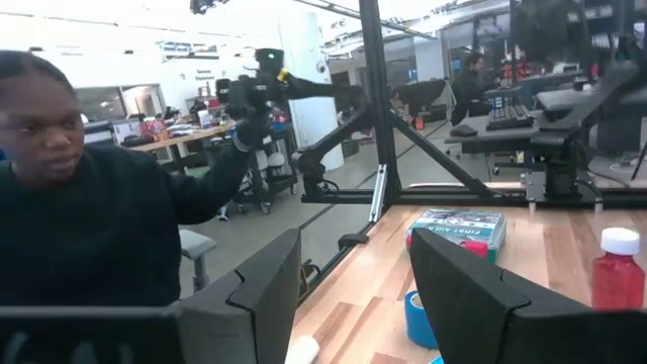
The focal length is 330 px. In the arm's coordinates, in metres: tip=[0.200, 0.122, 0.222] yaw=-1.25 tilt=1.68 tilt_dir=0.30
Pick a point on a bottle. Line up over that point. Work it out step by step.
Bottle: at (619, 274)
Where the gripper would land: below the image
Gap right in the image ≈ 0.282 m
Gap up in the image ≈ 0.211 m
Image right, in the arm's axes = (cos(yaw), sin(yaw)) = (cos(-1.25), sin(-1.25)) = (0.315, -0.949)
Image up, in the arm's axes = (-sin(yaw), cos(yaw)) = (0.949, 0.315)
Move = gap right * image right + gap up * image up = 0.282 * (0.315, -0.949) + 0.211 * (0.949, 0.315) = (0.289, -0.201) m
New position = tip + move = (0.200, 0.122) + (0.289, -0.201) = (0.489, -0.079) m
Length of the move = sqrt(0.289^2 + (-0.201)^2) = 0.352 m
Lined up before moving (within 0.02 m)? 0.352 >= 0.02, so no
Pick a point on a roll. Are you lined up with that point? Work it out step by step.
Roll: at (419, 329)
Where the gripper would land: below the image
Gap right in the image ≈ 0.068 m
Gap up in the image ≈ 0.222 m
Image right, in the arm's axes = (cos(yaw), sin(yaw)) = (cos(-1.25), sin(-1.25)) = (0.315, -0.949)
Image up, in the arm's axes = (-sin(yaw), cos(yaw)) = (0.949, 0.315)
Move = gap right * image right + gap up * image up = 0.068 * (0.315, -0.949) + 0.222 * (0.949, 0.315) = (0.232, 0.005) m
New position = tip + move = (0.200, 0.122) + (0.232, 0.005) = (0.432, 0.127) m
Length of the move = sqrt(0.232^2 + 0.005^2) = 0.232 m
Lined up (within 0.02 m)? 0.232 >= 0.02, so no
